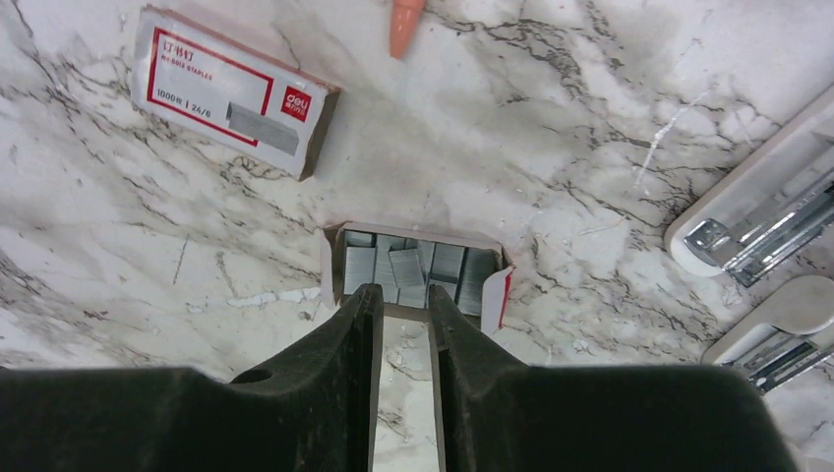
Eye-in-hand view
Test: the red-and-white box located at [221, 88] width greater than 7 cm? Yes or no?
No.
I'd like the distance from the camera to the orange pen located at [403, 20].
14.4 cm.
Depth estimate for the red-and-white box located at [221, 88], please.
15.2 cm.
